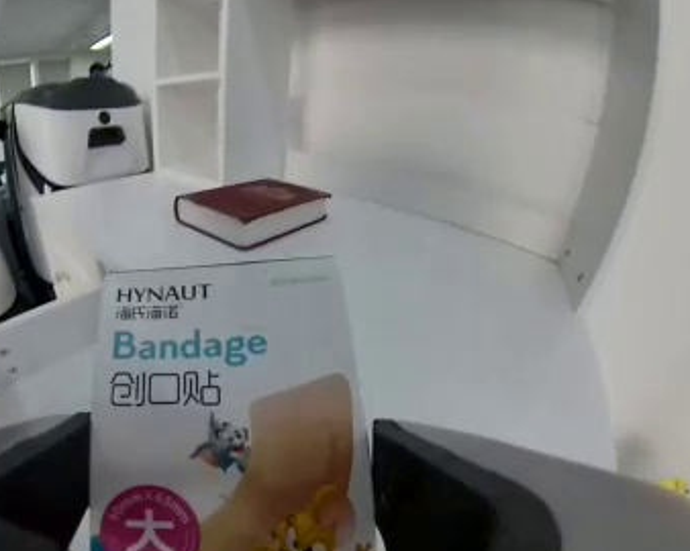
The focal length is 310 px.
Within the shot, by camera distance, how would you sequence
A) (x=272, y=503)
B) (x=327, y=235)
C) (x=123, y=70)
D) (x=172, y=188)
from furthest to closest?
(x=123, y=70) → (x=172, y=188) → (x=327, y=235) → (x=272, y=503)

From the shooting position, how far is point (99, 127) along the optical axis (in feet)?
2.701

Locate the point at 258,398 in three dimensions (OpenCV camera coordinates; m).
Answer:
(-0.025, 0.038, 0.088)

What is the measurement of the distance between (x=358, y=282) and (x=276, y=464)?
0.310 m

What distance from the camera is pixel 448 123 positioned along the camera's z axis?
652 millimetres

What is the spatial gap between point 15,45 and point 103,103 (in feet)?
18.397

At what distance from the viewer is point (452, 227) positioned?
2.199ft

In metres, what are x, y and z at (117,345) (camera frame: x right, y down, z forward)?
(-0.071, 0.024, 0.078)

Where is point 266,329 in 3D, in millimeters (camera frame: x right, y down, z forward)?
(-25, 18, 97)

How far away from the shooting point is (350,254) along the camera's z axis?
45.5 cm

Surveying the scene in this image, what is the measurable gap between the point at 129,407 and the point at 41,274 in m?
1.439

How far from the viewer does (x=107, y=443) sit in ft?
0.219

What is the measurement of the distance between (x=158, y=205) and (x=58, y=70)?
676.8cm

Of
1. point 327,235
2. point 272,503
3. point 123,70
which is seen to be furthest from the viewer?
point 123,70

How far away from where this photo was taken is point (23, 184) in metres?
0.725

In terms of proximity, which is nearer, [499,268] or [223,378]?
[223,378]

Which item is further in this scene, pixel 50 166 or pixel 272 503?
pixel 50 166

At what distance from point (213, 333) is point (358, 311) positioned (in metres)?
0.250

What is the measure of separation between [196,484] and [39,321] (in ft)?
1.202

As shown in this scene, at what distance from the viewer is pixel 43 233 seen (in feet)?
1.493

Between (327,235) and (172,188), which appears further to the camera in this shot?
(172,188)

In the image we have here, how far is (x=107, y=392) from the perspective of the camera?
0.073m

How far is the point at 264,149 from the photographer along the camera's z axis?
2.330ft
